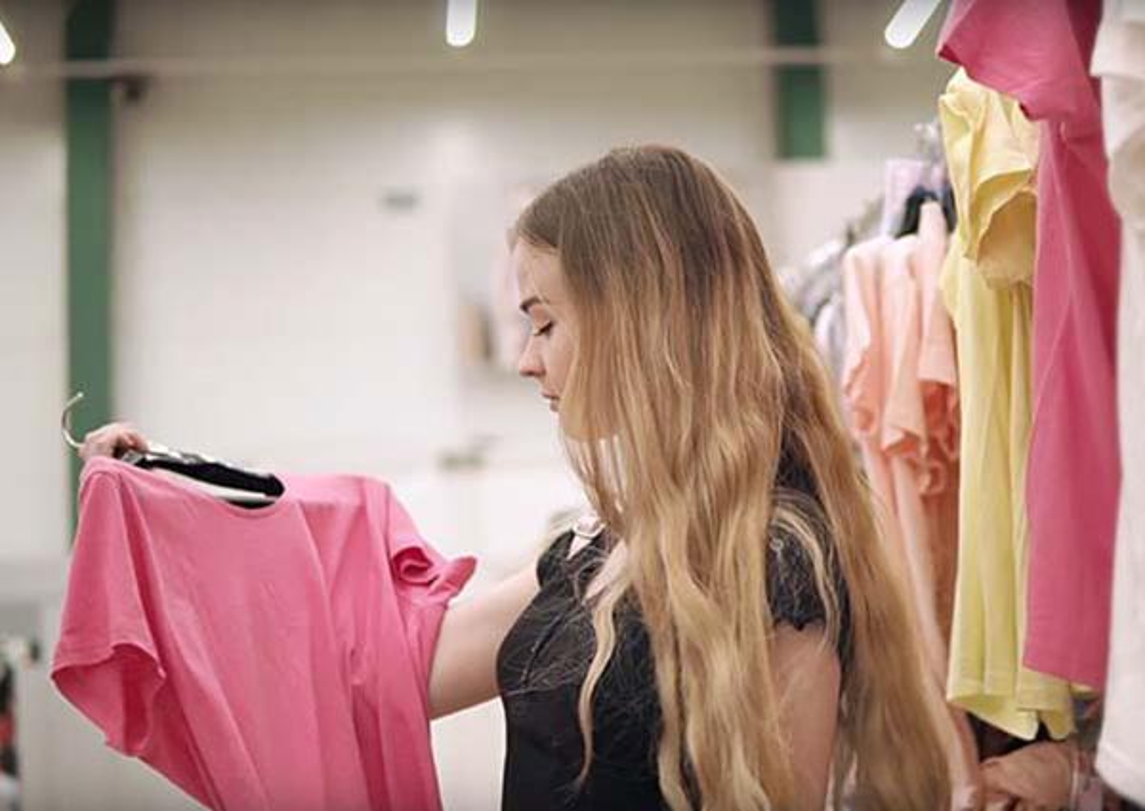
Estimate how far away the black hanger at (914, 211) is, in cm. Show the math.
Edges: (931, 189), (895, 237)
Actual span ≈ 9.3 cm
Span in pixels = √((931 − 895)² + (237 − 189)²) = 60 px
Focal length ≈ 1350 px
Depth = focal length × actual span / span in pixels = 1350 × 9.3 / 60 = 209.3 cm
